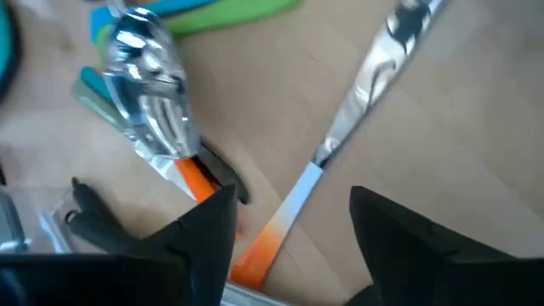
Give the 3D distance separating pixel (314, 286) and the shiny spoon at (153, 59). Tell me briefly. Pixel (314, 286) and the shiny spoon at (153, 59) are 175 mm apart.
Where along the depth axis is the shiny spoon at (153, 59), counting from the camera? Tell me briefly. The estimated depth of the shiny spoon at (153, 59) from the camera is 182 mm.
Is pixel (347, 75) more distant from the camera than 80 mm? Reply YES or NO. YES
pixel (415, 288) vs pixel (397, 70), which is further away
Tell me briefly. Of pixel (415, 288) and pixel (397, 70), the one with the larger depth is pixel (397, 70).
